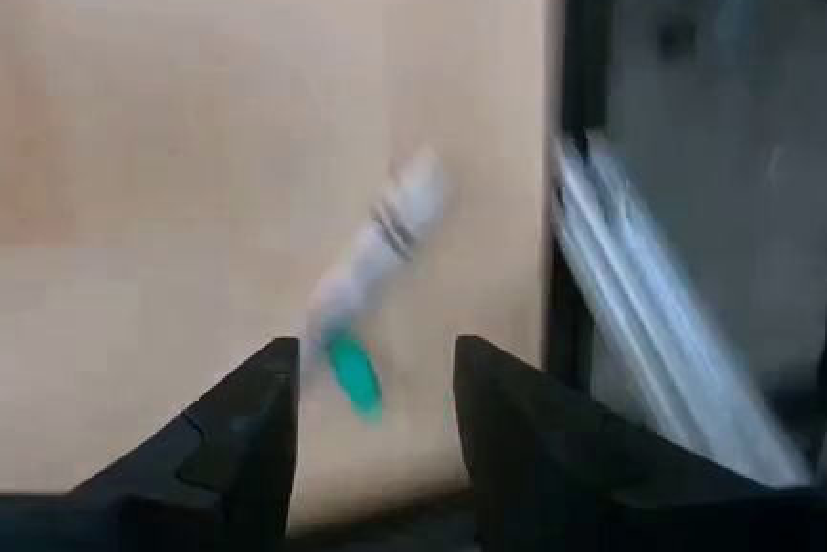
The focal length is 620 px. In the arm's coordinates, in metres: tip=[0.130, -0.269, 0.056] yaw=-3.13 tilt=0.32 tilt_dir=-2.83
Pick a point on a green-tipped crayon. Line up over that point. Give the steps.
Green-tipped crayon: at (367, 276)
Spot straight below the gripper: (287, 271)
Offset right in the image: about 0.024 m
Offset up in the image: about -0.003 m
Image right, in the arm's axes = (cos(yaw), sin(yaw)) = (cos(-3.13), sin(-3.13)) = (-1.000, -0.012)
Image up, in the arm's axes = (-sin(yaw), cos(yaw)) = (0.012, -1.000)
Move = offset right * image right + offset up * image up = 0.024 * (-1.000, -0.012) + (-0.003) * (0.012, -1.000) = (-0.024, 0.003) m
Target = tip + move = (0.130, -0.269) + (-0.024, 0.003) = (0.106, -0.266) m
Distance to move = sqrt((-0.024)^2 + 0.003^2) = 0.024 m
Lined up to begin with (within 0.02 m)? 0.024 >= 0.02, so no
